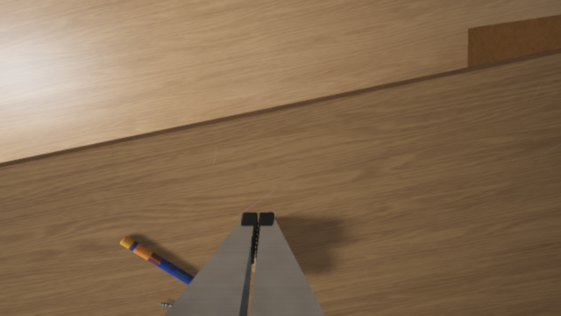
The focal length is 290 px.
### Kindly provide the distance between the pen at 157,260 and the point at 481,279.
approximately 35.0 cm

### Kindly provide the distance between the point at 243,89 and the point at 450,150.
approximately 68.1 cm

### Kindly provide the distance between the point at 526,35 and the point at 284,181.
approximately 72.0 cm

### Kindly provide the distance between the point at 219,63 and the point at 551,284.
approximately 81.6 cm

